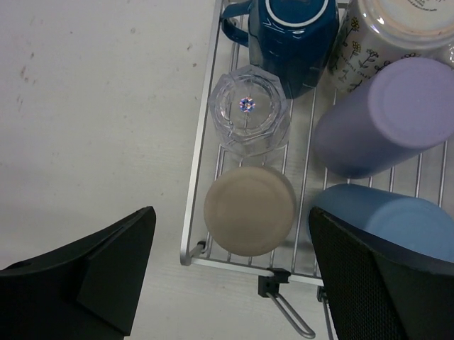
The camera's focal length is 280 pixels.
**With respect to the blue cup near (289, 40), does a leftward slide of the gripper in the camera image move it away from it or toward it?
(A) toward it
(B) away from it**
B

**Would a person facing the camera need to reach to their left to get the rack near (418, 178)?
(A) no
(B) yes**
B

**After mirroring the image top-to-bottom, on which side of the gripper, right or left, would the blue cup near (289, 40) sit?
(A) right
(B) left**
A

